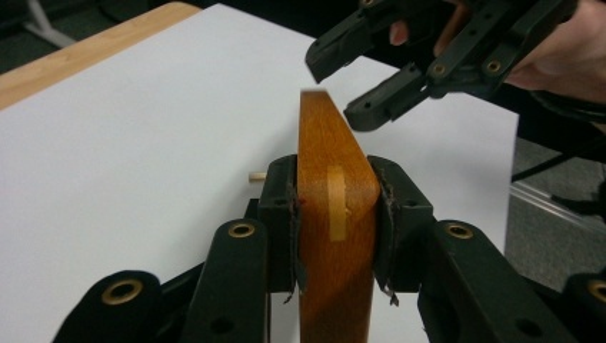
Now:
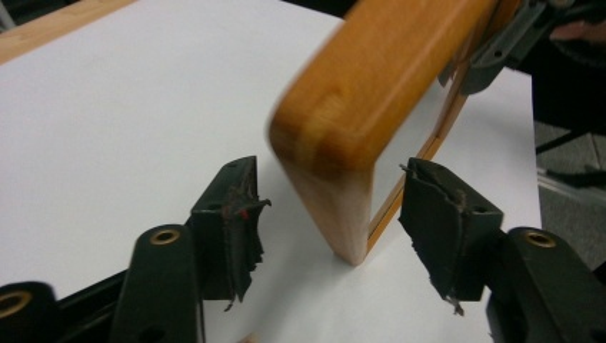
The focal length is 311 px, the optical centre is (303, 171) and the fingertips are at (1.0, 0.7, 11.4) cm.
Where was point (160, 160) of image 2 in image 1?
[181, 178]
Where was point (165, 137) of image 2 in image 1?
[185, 157]
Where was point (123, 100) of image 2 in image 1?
[152, 122]
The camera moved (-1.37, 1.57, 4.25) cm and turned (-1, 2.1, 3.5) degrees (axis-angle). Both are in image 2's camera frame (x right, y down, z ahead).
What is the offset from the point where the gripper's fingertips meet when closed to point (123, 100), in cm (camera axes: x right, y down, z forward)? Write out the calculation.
Match in image 1: (152, 122)
Lens distortion: small
With the camera's turn undone = (152, 122) rotated by (1, -2.1, -3.5) degrees = (134, 125)
Parallax in y = 125 - 100 = 25 px
Pixels from centre = 125 - 171 = -46 px
Depth = (focal length * move down - pixels from centre * move ahead) / parallax = (311 * 1.57 - (-46) * 4.25) / 25 = (488.27 - (-195.5)) / 25 = 683.77 / 25 = 27.4 cm
Right of the camera = (x - centre x) * depth / focal length = (123 - 303) * 27.4 / 311 = -15.9 cm
Down from the camera = (y - centre y) * depth / focal length = (100 - 171) * 27.4 / 311 = -6.3 cm
Offset = (right, down, depth) - fingertips = (-15.9, -6.3, 27.4) - (1.0, 0.7, 11.4) = (-16.9, -7.0, 16.0) cm
Would the fingertips close on that exact spot? no
